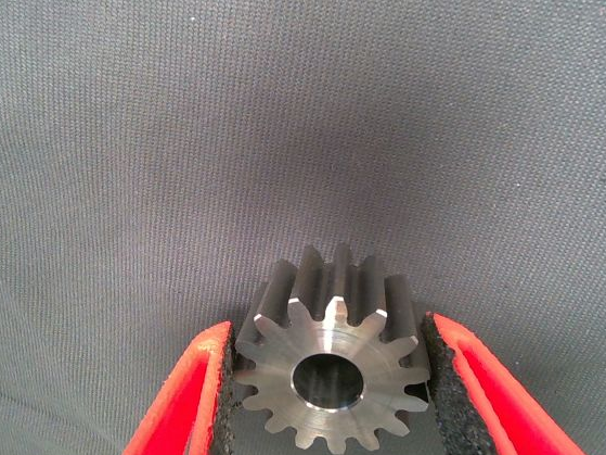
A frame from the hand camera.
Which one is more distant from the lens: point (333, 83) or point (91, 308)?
Point (91, 308), by depth.

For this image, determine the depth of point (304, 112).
Its depth is about 9.1 cm.

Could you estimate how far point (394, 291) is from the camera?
9.3 cm or so.

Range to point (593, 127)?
8.5 cm, roughly.

